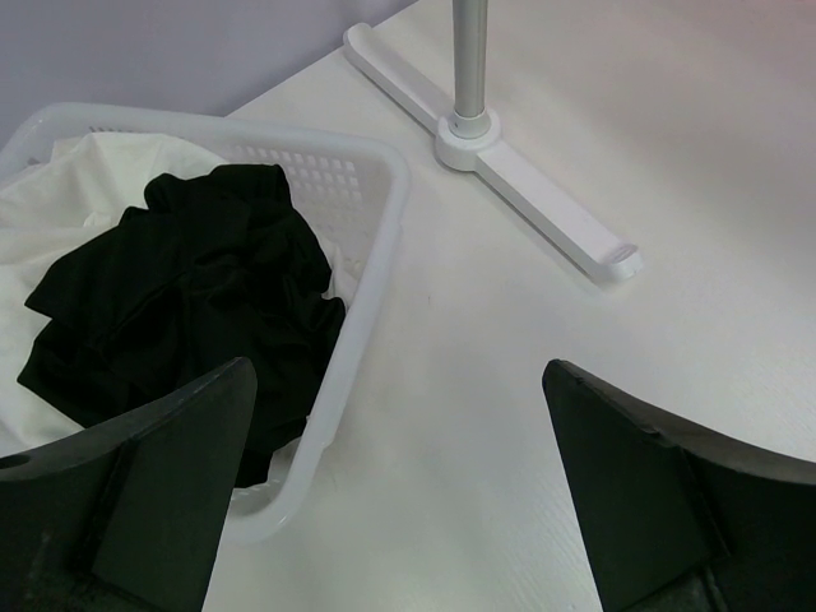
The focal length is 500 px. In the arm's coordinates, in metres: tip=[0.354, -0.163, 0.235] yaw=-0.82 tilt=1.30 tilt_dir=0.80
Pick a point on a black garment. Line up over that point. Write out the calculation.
Black garment: at (208, 277)
Going straight down, the gripper lands at: (461, 469)
Offset right in the image ≈ -0.133 m
Offset up in the image ≈ 0.092 m
Image right, in the arm's axes = (cos(yaw), sin(yaw)) = (cos(-0.82), sin(-0.82)) = (0.682, -0.731)
Image up, in the arm's axes = (-sin(yaw), cos(yaw)) = (0.731, 0.682)
Move = offset right · image right + offset up · image up = -0.133 · (0.682, -0.731) + 0.092 · (0.731, 0.682) = (-0.023, 0.160) m
New position = tip + move = (0.354, -0.163) + (-0.023, 0.160) = (0.331, -0.003) m
Distance to move = √((-0.023)² + 0.160²) = 0.162 m
Already lined up (within 0.02 m)? 0.162 ≥ 0.02, so no
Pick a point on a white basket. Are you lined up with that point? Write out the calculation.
White basket: at (347, 179)
Going straight down, the gripper lands at: (461, 469)
Offset right in the image ≈ -0.070 m
Offset up in the image ≈ 0.196 m
Image right, in the arm's axes = (cos(yaw), sin(yaw)) = (cos(-0.82), sin(-0.82)) = (0.682, -0.731)
Image up, in the arm's axes = (-sin(yaw), cos(yaw)) = (0.731, 0.682)
Move = offset right · image right + offset up · image up = -0.070 · (0.682, -0.731) + 0.196 · (0.731, 0.682) = (0.096, 0.185) m
New position = tip + move = (0.354, -0.163) + (0.096, 0.185) = (0.450, 0.022) m
Distance to move = √(0.096² + 0.185²) = 0.208 m
Lined up (within 0.02 m)? 0.208 ≥ 0.02, so no
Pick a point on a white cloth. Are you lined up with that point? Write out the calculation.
White cloth: at (58, 204)
Going straight down, the gripper lands at: (461, 469)
Offset right in the image ≈ -0.268 m
Offset up in the image ≈ 0.168 m
Image right, in the arm's axes = (cos(yaw), sin(yaw)) = (cos(-0.82), sin(-0.82)) = (0.682, -0.731)
Image up, in the arm's axes = (-sin(yaw), cos(yaw)) = (0.731, 0.682)
Move = offset right · image right + offset up · image up = -0.268 · (0.682, -0.731) + 0.168 · (0.731, 0.682) = (-0.060, 0.310) m
New position = tip + move = (0.354, -0.163) + (-0.060, 0.310) = (0.294, 0.147) m
Distance to move = √((-0.060)² + 0.310²) = 0.316 m
Lined up (within 0.02 m)? 0.316 ≥ 0.02, so no
